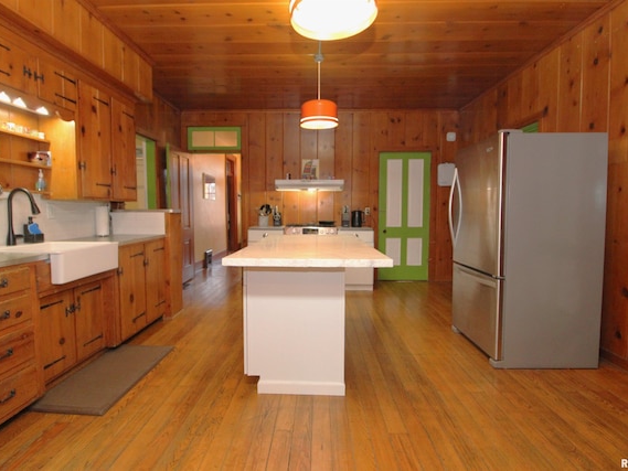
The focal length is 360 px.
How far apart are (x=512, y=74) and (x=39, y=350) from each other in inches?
198

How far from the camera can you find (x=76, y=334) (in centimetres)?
242

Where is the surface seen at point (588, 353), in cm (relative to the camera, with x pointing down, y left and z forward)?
(84, -196, 265)

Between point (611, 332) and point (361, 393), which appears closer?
point (361, 393)

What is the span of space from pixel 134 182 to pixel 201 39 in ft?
5.05

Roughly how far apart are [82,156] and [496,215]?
3188mm

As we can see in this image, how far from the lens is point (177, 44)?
340cm

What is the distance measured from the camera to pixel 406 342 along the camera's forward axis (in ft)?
10.4

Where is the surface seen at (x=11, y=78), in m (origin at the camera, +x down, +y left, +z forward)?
(-0.96, 1.85, 2.17)

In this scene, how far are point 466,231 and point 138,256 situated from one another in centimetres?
287

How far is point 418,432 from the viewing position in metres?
1.89

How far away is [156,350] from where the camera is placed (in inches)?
114

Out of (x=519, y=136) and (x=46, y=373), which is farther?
(x=519, y=136)

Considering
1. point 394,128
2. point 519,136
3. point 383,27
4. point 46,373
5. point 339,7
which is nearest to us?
point 339,7

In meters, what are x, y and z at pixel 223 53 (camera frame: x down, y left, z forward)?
(-1.83, 0.91, 3.62)

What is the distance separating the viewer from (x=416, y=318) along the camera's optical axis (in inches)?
152

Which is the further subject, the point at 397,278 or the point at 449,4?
the point at 397,278

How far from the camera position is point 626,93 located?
2.67 m

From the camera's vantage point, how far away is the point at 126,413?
6.62ft

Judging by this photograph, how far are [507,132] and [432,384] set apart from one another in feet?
5.87

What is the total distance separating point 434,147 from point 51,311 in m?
5.27

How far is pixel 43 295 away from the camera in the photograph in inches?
80.9

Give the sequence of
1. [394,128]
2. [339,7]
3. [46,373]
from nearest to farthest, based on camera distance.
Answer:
[339,7] → [46,373] → [394,128]
